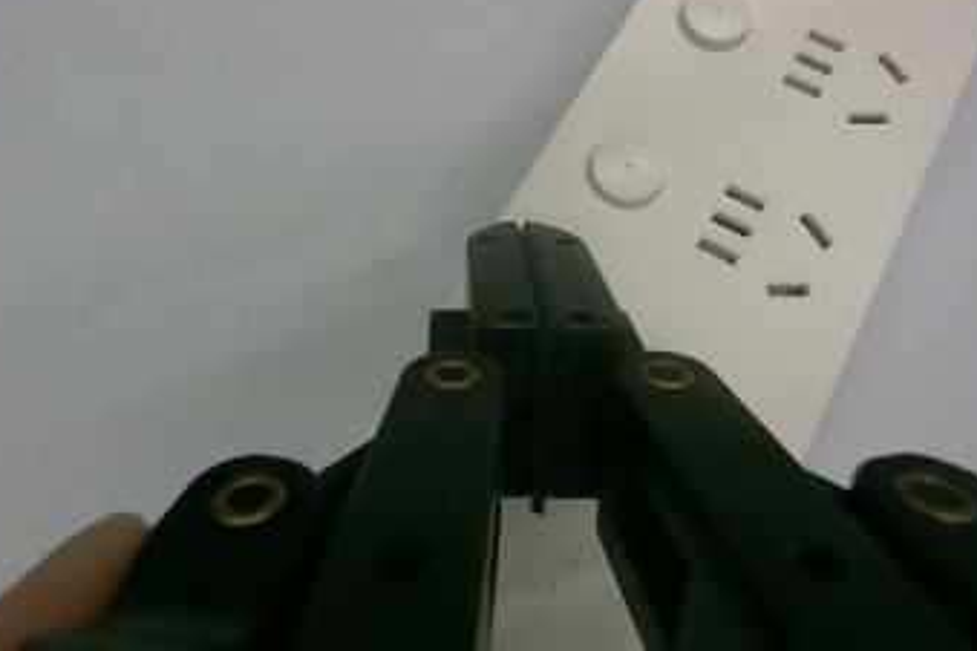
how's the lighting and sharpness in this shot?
dim and a bit soft
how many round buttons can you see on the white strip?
two round buttons
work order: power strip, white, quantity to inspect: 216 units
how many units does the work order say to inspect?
the work order says to inspect 216 units.
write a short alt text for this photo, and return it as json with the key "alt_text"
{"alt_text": "a black gripper with its jaws closed above a white power strip on a pale surface"}
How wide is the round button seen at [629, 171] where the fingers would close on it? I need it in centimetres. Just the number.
1.5
